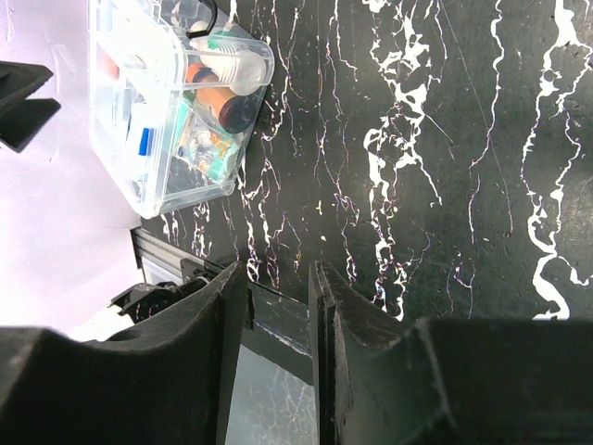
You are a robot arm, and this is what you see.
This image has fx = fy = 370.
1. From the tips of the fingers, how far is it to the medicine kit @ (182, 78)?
23.0 cm
